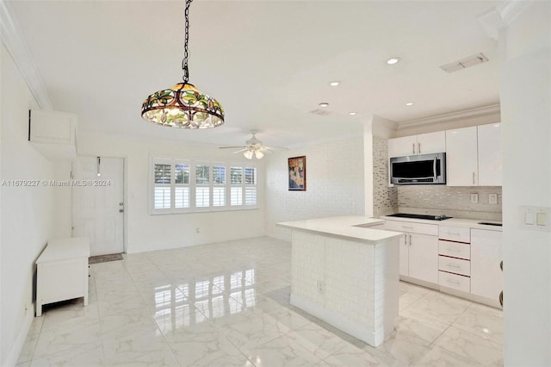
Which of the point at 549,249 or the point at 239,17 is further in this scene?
the point at 239,17

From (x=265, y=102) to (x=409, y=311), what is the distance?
289 cm

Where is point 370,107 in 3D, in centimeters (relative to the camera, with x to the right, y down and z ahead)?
(125, -100, 354)

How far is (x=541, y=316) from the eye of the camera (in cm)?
141

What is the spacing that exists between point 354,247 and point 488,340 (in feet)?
4.57

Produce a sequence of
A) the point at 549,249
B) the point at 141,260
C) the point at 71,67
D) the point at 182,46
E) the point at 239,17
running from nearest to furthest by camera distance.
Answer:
the point at 549,249 < the point at 239,17 < the point at 182,46 < the point at 71,67 < the point at 141,260

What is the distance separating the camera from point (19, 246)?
2.28 meters

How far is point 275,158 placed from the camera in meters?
7.22

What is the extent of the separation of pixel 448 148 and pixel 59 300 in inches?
196

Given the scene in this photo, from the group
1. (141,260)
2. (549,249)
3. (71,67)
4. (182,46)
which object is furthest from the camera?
(141,260)

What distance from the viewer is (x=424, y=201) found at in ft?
13.7

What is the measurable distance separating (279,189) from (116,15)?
565 centimetres

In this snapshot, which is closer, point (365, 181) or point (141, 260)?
point (365, 181)

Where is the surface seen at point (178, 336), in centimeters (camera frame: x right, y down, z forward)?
(-87, 138, 243)

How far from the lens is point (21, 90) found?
7.66 feet

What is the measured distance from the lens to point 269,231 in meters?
7.37

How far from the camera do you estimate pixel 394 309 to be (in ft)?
8.27

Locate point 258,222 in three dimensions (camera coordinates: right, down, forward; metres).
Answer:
(-0.46, 1.07, 7.38)

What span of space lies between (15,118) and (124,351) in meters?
2.09

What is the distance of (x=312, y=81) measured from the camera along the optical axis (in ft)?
8.83

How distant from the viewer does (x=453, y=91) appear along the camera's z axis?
2955 millimetres

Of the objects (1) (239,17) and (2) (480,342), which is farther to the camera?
(2) (480,342)

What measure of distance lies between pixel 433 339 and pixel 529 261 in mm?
1320
